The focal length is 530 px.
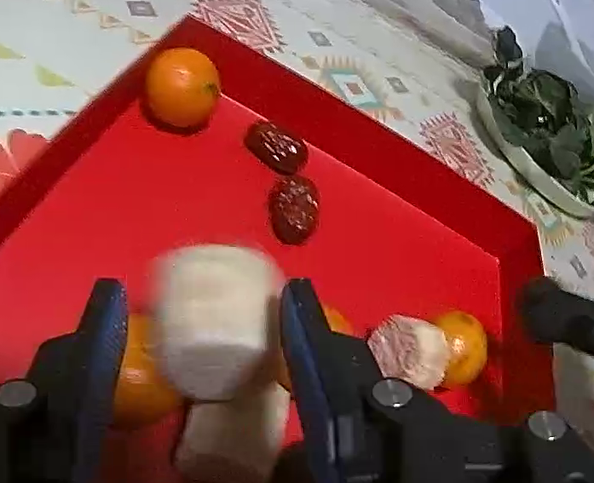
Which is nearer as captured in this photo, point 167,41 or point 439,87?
point 167,41

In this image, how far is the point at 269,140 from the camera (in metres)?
0.246

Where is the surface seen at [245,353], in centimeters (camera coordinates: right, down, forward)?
(-1.1, 2.6, 12.0)

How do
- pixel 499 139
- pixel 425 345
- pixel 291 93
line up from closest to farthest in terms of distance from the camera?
pixel 425 345
pixel 291 93
pixel 499 139

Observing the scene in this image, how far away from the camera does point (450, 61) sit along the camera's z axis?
0.486 meters

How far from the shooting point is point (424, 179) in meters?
0.280

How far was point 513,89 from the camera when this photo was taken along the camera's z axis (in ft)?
1.347

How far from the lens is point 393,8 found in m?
0.463

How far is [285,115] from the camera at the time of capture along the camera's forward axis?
0.888ft

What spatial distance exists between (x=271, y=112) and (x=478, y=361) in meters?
0.163

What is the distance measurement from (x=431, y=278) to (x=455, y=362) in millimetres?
69

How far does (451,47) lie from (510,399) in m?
0.369

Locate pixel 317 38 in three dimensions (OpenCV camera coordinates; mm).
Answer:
(19, -152, 376)

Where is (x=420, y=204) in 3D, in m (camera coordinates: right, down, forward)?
(0.070, -0.020, 0.291)

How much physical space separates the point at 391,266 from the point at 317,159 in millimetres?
69

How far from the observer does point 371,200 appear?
10.94 inches

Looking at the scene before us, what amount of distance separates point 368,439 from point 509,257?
0.807 ft

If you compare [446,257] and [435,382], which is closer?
[435,382]

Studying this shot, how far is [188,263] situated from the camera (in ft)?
0.398

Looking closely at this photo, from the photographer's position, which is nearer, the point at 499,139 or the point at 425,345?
the point at 425,345

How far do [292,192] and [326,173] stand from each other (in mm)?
50

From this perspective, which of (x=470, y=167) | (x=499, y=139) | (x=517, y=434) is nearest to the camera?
(x=517, y=434)

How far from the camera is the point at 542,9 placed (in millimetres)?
544
